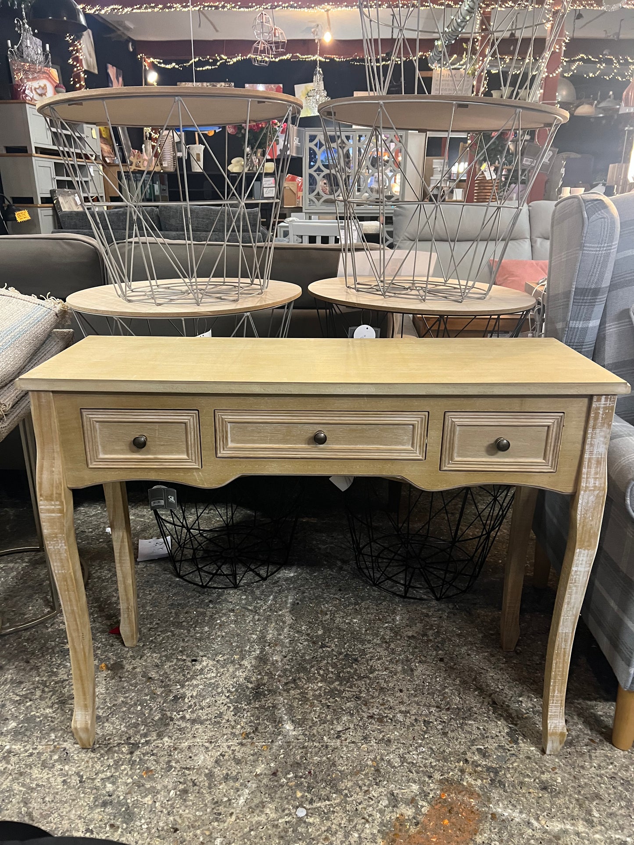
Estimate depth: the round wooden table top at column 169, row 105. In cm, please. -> About 165.9 centimetres.
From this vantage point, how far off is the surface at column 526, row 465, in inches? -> It's 61.5 inches away.
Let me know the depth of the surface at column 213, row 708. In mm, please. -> Its depth is about 1809 millimetres.
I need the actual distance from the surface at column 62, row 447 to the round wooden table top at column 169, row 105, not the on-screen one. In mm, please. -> I get 700 millimetres.
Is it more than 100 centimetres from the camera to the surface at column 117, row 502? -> yes
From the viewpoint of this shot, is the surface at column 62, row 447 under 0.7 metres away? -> no
